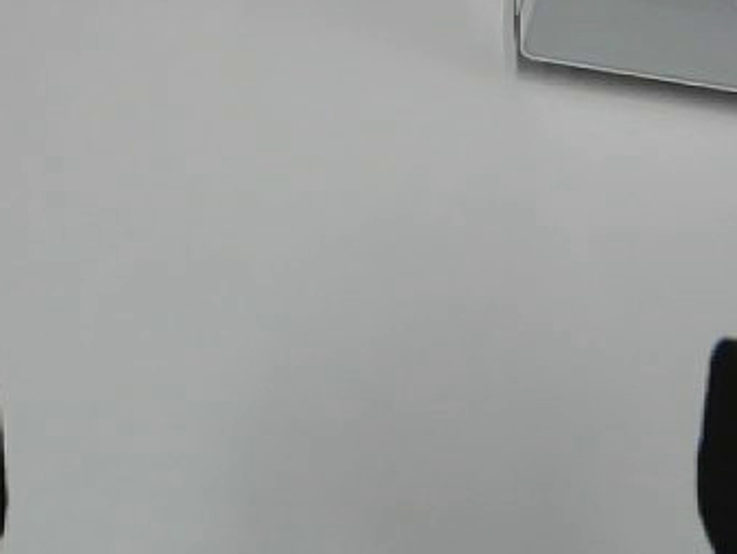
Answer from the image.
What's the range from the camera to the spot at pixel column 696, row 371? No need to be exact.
about 43 centimeters
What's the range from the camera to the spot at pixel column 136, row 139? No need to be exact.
about 47 centimeters
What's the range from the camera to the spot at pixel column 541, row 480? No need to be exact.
about 40 centimeters
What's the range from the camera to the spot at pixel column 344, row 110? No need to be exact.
about 50 centimeters
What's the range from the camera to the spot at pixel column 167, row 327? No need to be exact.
about 42 centimeters
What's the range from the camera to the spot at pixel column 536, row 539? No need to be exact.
about 39 centimeters
